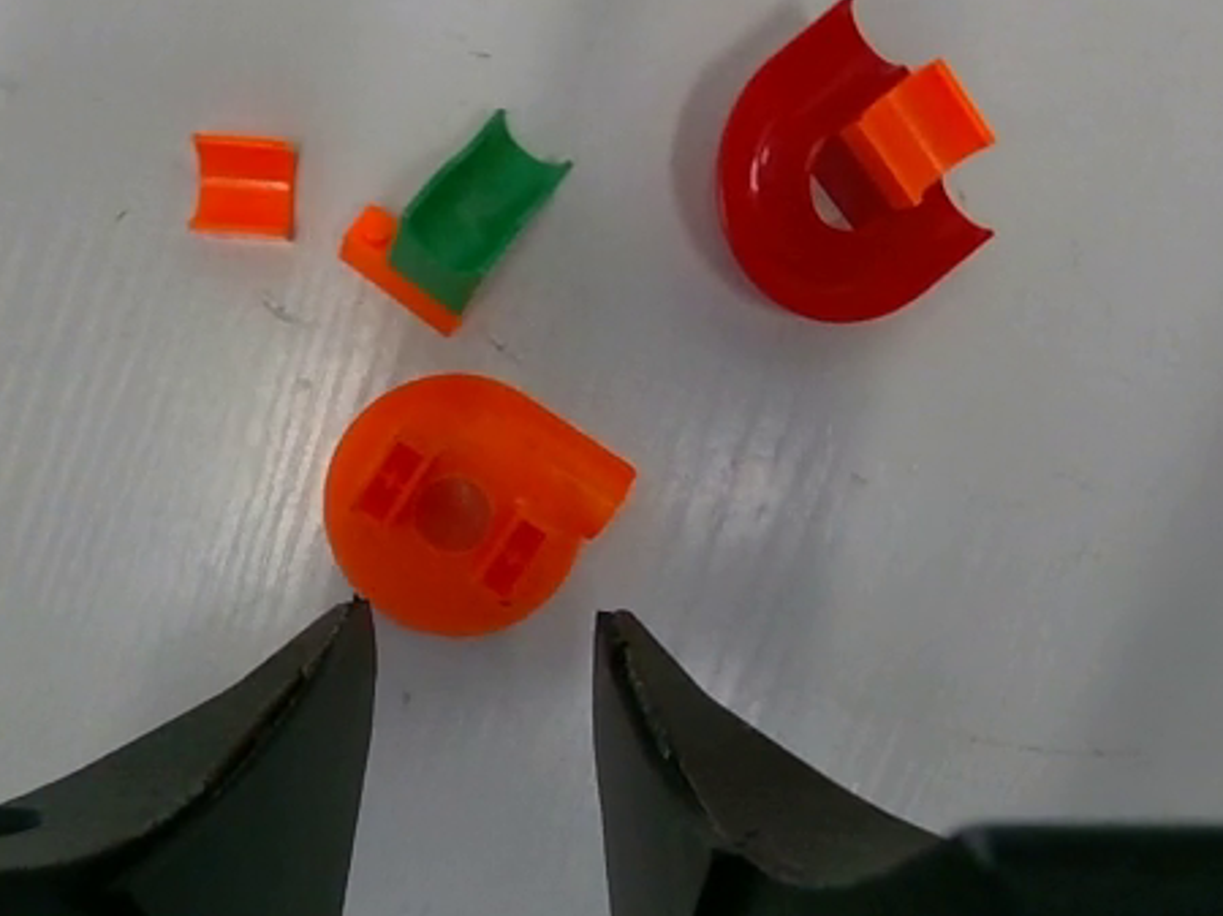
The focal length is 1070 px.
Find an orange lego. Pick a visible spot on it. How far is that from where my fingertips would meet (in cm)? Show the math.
Where the fingertips would meet: pixel (481, 633), depth ≈ 14.9 cm
Orange lego: pixel (463, 498), depth ≈ 18.5 cm
Forward = object depth − fingertip depth = 18.5 − 14.9 = 3.6 cm
Right of the fingertips ≈ -0.5 cm
Down from the fingertips ≈ -1.9 cm
Total distance = √(forward² + right² + down²) = √(3.6² + (-0.5)² + (-1.9)²) = 4.1 cm
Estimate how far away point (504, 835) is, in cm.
20.2
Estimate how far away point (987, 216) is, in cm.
19.1
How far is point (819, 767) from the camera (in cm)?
20.3
